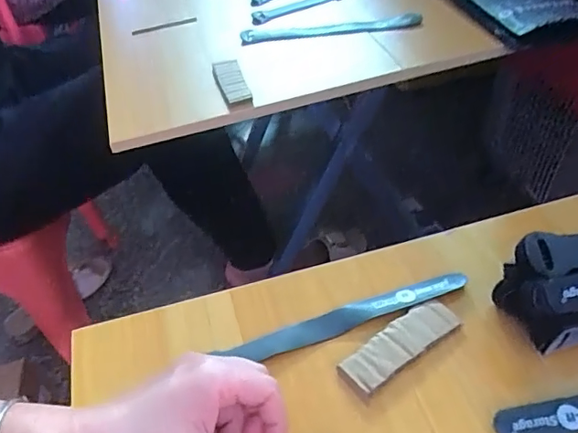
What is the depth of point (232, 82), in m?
0.535
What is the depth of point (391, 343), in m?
0.341
